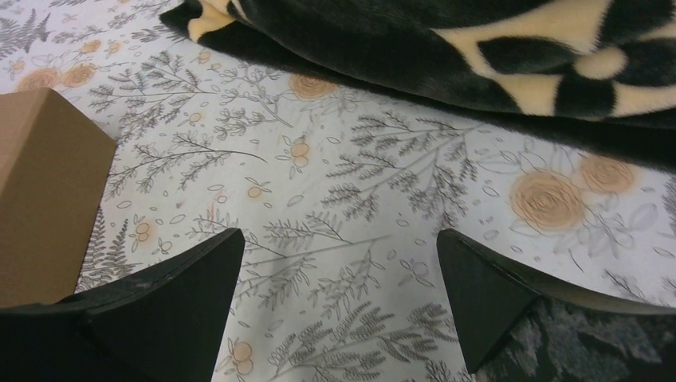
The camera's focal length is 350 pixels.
Q: distance between the surface at (528, 233) and the surface at (389, 64)? Answer in a sentence.
The surface at (528, 233) and the surface at (389, 64) sit about 0.129 m from each other.
If I drew a straight line from the surface at (343, 93) to the surface at (49, 271), how long would it be? Answer in a sentence.
As the crow flies, the surface at (343, 93) to the surface at (49, 271) is 0.219 m.
Which of the surface at (389, 64) or the surface at (343, 93) is the shorter distance from the camera? Answer in a sentence.
Measured from the camera, the closer of the surface at (389, 64) and the surface at (343, 93) is the surface at (389, 64).
